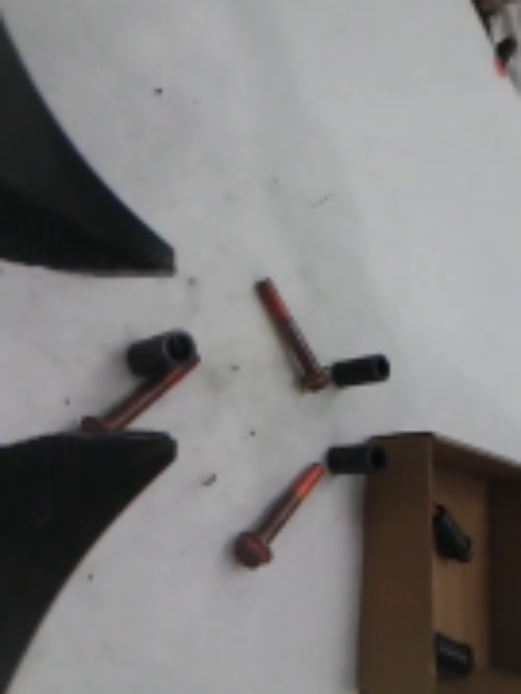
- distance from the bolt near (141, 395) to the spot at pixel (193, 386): 1.3 in
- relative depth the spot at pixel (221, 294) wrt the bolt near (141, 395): 1.8 in
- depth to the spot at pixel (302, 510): 11.9 in
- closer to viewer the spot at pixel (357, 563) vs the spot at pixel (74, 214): The spot at pixel (74, 214)
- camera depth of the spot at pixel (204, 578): 10.2 in
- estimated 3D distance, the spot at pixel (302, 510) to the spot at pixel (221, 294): 5.0 in
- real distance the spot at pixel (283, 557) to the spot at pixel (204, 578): 1.9 in
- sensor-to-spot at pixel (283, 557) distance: 11.4 in
